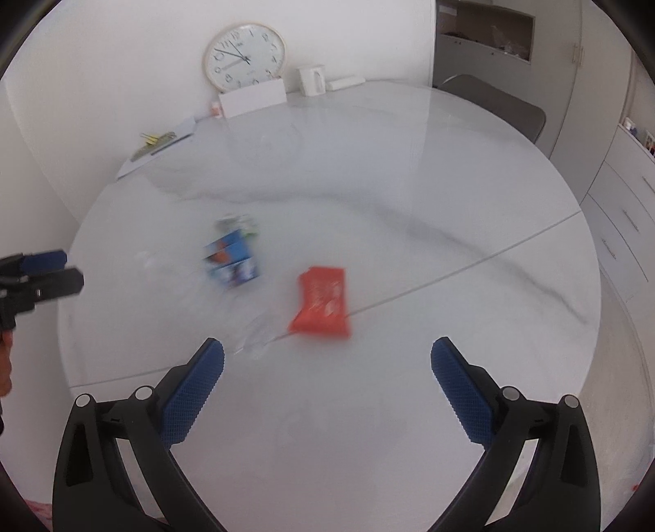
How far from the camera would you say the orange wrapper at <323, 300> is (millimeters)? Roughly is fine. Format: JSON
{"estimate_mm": 242}
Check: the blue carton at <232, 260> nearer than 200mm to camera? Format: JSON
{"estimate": false}
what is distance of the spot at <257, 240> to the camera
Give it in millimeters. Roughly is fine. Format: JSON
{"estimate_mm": 325}
